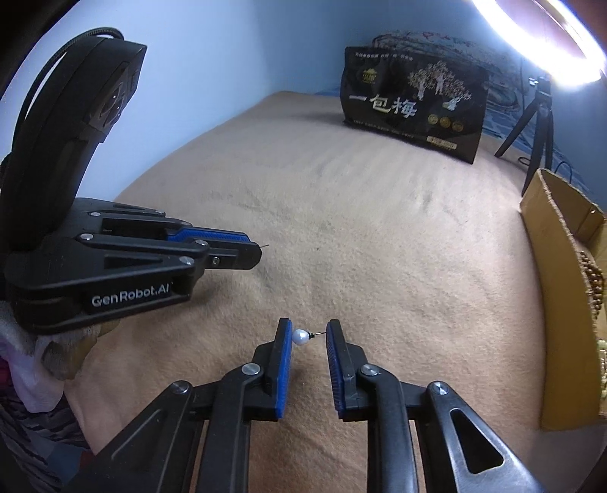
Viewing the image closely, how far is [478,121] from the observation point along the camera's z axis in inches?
8.34

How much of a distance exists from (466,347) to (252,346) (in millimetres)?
141

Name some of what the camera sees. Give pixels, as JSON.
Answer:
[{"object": "cardboard box", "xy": [558, 288]}]

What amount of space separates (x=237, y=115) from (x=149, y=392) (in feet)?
1.860

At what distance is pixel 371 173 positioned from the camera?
0.805 feet

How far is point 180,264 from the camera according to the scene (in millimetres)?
82

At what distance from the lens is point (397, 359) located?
0.408ft

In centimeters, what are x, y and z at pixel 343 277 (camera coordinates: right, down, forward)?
(2.7, 1.0, 16.5)

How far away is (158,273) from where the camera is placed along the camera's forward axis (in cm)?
7.2

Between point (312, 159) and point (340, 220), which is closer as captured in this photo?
point (340, 220)

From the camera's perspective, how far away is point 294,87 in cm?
56.8

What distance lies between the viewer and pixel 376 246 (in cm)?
17.9

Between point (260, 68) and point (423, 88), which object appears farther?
point (260, 68)

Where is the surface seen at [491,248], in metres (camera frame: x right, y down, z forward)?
(0.170, -0.014, 0.164)

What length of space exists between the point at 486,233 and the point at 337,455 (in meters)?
0.224

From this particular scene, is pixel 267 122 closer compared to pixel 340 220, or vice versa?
pixel 340 220

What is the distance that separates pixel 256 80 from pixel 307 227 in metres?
0.523

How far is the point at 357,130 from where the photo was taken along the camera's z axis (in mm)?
332
